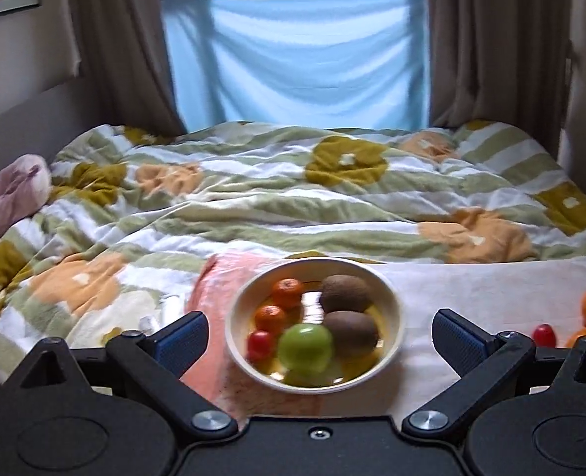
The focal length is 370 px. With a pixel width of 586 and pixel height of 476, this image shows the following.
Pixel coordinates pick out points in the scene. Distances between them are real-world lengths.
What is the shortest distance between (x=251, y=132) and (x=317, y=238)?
658mm

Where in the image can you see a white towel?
[483,289]

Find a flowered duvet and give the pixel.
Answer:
[275, 195]

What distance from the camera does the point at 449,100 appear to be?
4.158 ft

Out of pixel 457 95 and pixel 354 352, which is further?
pixel 457 95

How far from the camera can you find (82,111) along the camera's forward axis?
1.359 metres

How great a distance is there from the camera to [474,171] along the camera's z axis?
975mm

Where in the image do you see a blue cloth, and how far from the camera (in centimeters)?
(296, 61), 148.3 centimeters

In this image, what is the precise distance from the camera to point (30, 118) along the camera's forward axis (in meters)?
1.078

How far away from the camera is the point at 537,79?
1160 millimetres

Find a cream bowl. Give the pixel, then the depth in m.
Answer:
(387, 298), 0.417 m

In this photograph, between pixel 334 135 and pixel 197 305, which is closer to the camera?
pixel 197 305

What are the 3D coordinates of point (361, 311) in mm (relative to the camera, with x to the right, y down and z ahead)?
(77, 83, 408)

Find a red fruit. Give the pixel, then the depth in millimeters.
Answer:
[260, 343], 375 millimeters

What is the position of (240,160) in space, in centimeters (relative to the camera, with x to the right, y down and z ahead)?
(-17.9, -25.9, 121.9)

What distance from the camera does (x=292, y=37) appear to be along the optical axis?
1424 mm

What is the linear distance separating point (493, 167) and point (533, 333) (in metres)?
0.895

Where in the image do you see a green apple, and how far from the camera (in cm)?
(305, 347), 34.3 cm

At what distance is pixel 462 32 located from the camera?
1.049 metres

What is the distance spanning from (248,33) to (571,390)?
5.516 ft

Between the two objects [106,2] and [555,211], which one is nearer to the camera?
[555,211]

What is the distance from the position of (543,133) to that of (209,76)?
1524 millimetres

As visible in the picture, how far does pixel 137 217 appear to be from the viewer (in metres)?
1.023
